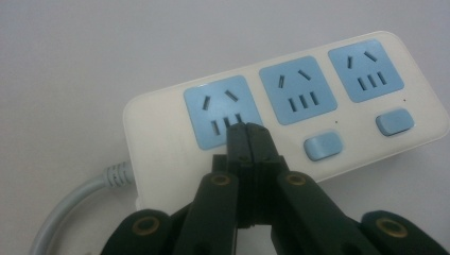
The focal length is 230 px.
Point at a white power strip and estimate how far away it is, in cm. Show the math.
Position in the image: (297, 106)
Edges: (132, 161), (429, 85)
Span in pixels = sqrt((429 - 132)^2 + (161 - 85)^2) = 307 px
Real span ≈ 16.4 cm
Distance from the camera = focal length * real span / span in pixels = 230 * 16.4 / 307 = 12.3 cm
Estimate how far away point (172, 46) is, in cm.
16.5
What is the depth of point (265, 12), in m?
0.177
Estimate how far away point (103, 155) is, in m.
0.140
